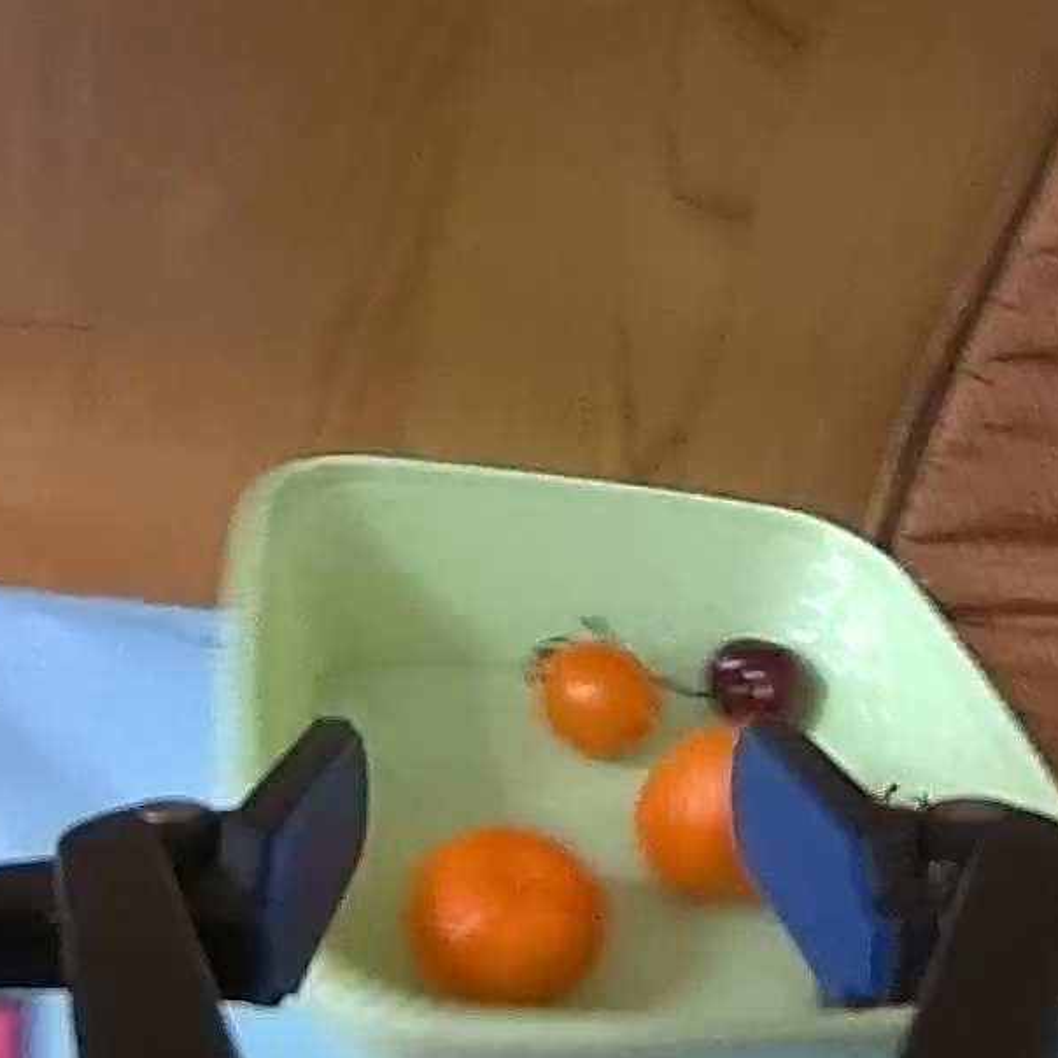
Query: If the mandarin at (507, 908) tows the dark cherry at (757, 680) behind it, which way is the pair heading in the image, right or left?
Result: left
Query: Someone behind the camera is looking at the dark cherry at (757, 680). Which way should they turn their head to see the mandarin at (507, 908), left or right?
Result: left
